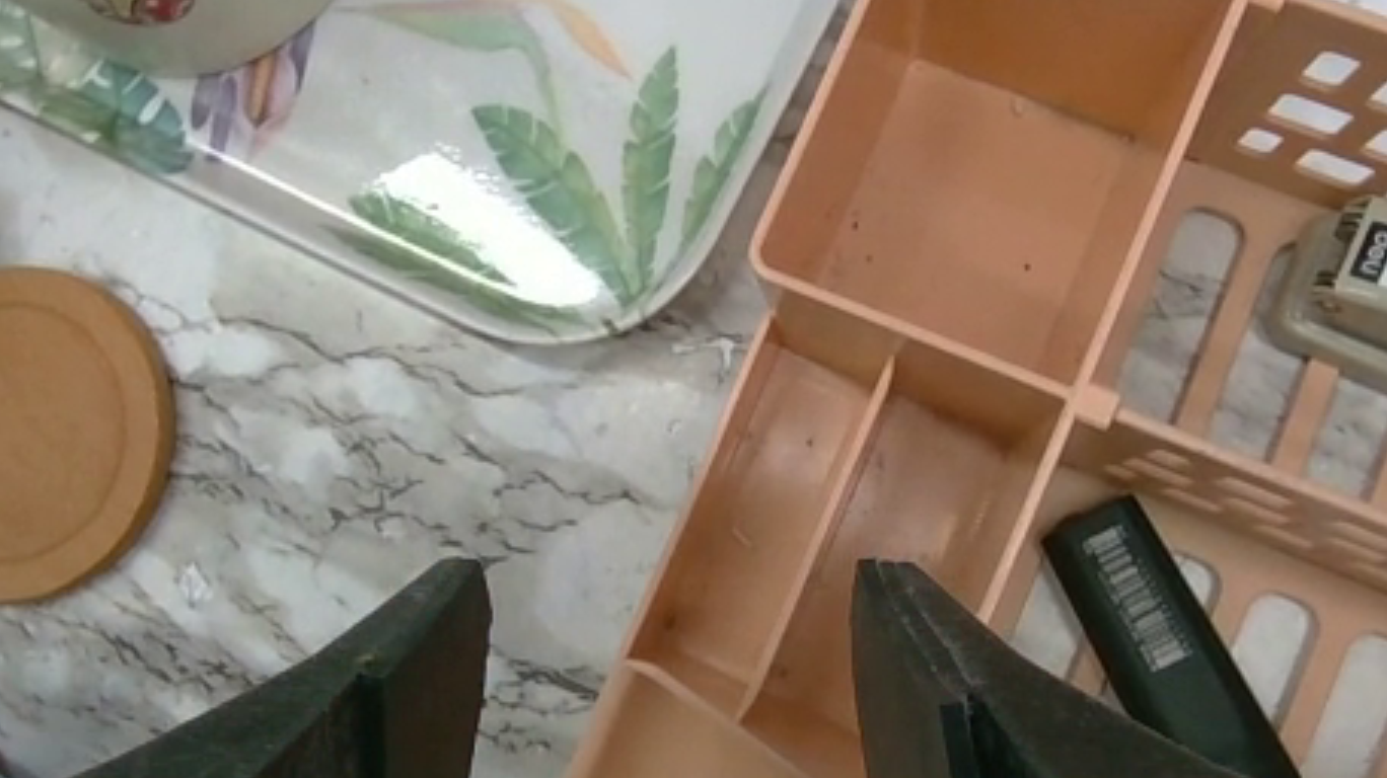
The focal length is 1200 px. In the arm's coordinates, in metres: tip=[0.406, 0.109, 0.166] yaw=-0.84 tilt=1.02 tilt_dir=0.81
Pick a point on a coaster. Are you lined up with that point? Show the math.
Coaster: at (19, 414)
Spot straight below the gripper: (756, 589)
Gap right in the image ≈ -0.196 m
Gap up in the image ≈ 0.047 m
Image right, in the arm's axes = (cos(yaw), sin(yaw)) = (cos(-0.84), sin(-0.84)) = (0.667, -0.745)
Image up, in the arm's axes = (-sin(yaw), cos(yaw)) = (0.745, 0.667)
Move = gap right × image right + gap up × image up = -0.196 × (0.667, -0.745) + 0.047 × (0.745, 0.667) = (-0.096, 0.177) m
New position = tip + move = (0.406, 0.109) + (-0.096, 0.177) = (0.310, 0.286) m
Length of the move = √((-0.096)² + 0.177²) = 0.201 m
Lined up (within 0.02 m)? 0.201 ≥ 0.02, so no
